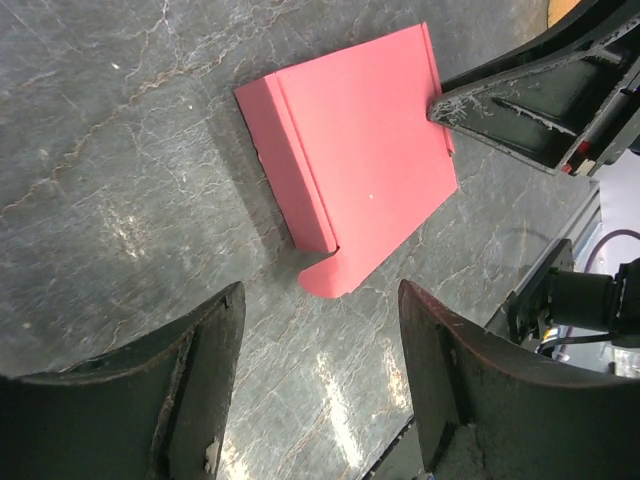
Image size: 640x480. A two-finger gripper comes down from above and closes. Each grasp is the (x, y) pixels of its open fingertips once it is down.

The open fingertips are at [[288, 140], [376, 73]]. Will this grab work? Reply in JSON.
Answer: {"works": false, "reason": "too_narrow"}

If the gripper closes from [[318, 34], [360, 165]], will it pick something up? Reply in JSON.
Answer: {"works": true}

